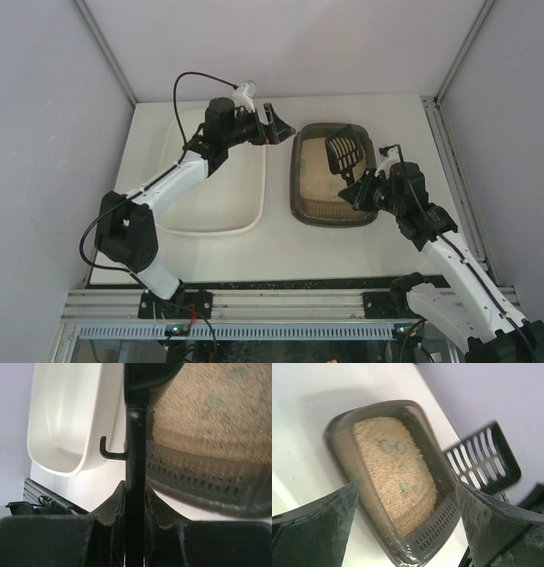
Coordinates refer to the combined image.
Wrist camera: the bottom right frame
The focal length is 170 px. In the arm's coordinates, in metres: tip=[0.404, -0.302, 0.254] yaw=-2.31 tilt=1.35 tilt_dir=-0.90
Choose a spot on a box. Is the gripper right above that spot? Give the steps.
Box: at (342, 447)
Going straight down, the gripper lands at: (340, 515)
Offset right in the image ≈ -0.034 m
Offset up in the image ≈ 0.102 m
Image right, in the arm's axes = (cos(yaw), sin(yaw)) = (cos(-2.31), sin(-2.31)) = (-0.674, -0.739)
Image up, in the arm's axes = (-sin(yaw), cos(yaw)) = (0.739, -0.674)
Move = offset right · image right + offset up · image up = -0.034 · (-0.674, -0.739) + 0.102 · (0.739, -0.674) = (0.098, -0.044) m
Target = tip + move = (0.404, -0.302) + (0.098, -0.044) = (0.502, -0.346) m
Length of the move = √(0.098² + (-0.044)²) = 0.107 m
Lined up (within 0.02 m)? 0.107 ≥ 0.02, so no
